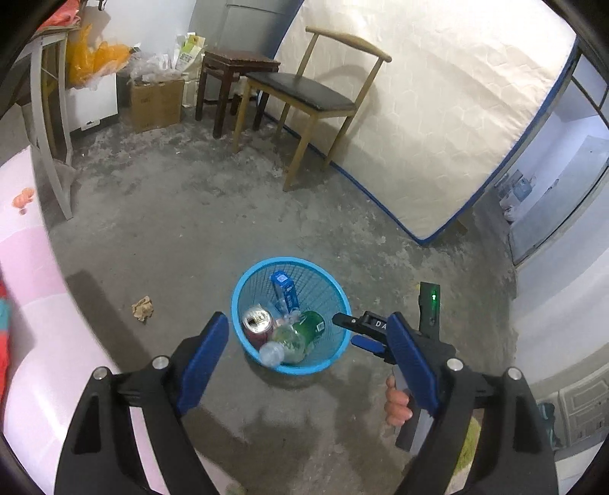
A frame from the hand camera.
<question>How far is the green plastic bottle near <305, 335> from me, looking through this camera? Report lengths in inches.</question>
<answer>Approximately 17.7 inches</answer>
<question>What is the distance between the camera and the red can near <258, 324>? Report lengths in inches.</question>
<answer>Approximately 17.5 inches</answer>
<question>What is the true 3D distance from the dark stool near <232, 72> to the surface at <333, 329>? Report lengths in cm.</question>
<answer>Approximately 109.9 centimeters</answer>
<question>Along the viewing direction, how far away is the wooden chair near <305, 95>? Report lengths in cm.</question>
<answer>Approximately 71.0 centimeters</answer>
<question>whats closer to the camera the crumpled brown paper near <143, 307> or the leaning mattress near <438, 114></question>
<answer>The crumpled brown paper</answer>
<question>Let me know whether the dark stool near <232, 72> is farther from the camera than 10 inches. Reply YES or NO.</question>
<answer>YES</answer>
